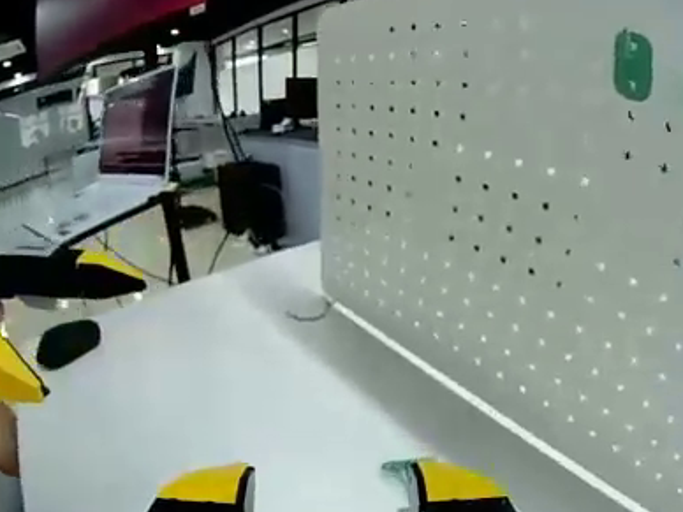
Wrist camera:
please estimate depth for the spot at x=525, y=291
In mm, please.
261 millimeters

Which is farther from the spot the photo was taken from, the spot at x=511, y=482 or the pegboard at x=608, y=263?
the spot at x=511, y=482

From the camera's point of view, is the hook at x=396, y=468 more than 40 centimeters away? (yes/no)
no

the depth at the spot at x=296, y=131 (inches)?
108.2 inches

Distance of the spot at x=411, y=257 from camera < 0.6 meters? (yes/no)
yes

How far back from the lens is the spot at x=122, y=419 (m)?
0.292 meters

